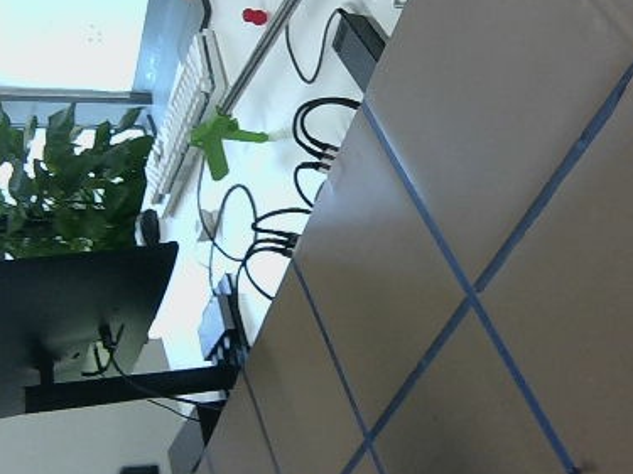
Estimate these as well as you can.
**Question:** the camera and point (368, 304) less than 40 cm apart?
**Answer:** no

**Question:** What's the camera depth reading for point (250, 368)? No need to be exact.
**Answer:** 107 cm

**Question:** Give me the depth of point (409, 44). No need to be exact.
**Answer:** 68 cm

**Question:** Could you estimate how far point (210, 449) is from the camera? No need to be exact.
**Answer:** 124 cm

**Question:** Point (571, 301) — depth? No need to be exact.
**Answer:** 53 cm

